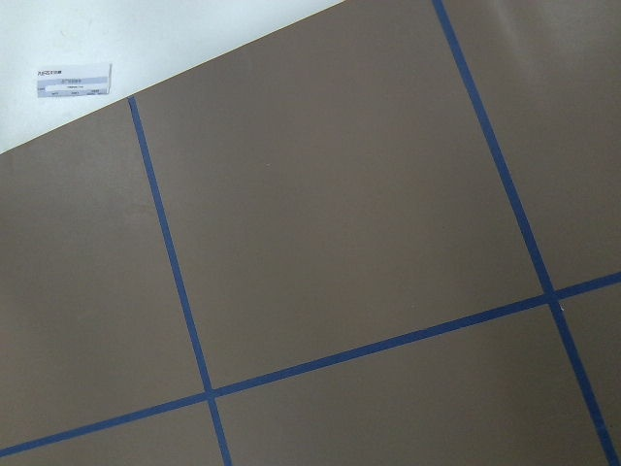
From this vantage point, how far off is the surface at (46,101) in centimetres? 76.3
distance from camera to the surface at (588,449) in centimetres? 45.6
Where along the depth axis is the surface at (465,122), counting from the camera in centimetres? 50.5
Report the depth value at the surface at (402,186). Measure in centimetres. 51.6
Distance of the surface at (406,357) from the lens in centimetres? 50.3
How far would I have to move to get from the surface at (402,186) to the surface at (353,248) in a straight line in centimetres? 8.9
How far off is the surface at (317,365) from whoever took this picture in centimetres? 52.4
